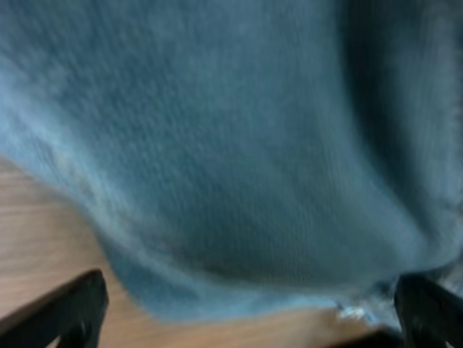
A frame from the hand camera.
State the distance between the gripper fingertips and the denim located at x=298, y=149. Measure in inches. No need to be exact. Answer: I estimate 2 inches.
